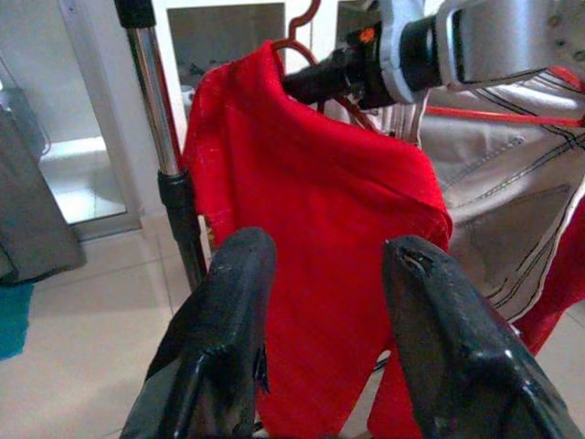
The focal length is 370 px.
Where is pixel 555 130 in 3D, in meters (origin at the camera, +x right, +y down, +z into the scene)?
(0.279, -0.095, 0.397)

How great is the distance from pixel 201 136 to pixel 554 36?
13.57 inches

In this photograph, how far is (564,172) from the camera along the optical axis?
16.21 inches

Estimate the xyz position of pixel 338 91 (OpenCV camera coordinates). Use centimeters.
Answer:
(3.5, -10.4, 30.5)

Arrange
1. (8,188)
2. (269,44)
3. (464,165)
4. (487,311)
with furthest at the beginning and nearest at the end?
(8,188), (464,165), (269,44), (487,311)

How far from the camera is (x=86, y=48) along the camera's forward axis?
3.136 ft

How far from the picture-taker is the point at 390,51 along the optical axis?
0.848 feet

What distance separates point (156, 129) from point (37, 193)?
0.811m

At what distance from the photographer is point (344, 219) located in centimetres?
35.1

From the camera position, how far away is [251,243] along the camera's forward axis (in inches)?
3.36

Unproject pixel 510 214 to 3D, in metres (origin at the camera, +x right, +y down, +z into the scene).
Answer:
(0.265, -0.005, 0.456)

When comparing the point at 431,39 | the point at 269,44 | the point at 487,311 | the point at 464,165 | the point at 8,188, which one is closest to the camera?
the point at 487,311

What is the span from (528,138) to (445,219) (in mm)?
208

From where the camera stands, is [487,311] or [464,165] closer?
[487,311]

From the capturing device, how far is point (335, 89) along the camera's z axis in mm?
303

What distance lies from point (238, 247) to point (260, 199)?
1.106ft

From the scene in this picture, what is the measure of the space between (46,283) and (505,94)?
1221mm

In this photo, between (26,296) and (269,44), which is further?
(26,296)

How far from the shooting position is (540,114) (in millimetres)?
392

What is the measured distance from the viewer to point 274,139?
1.202 feet

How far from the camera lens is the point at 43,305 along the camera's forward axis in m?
1.028

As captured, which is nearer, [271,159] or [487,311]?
[487,311]

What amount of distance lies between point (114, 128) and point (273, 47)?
34.93 inches
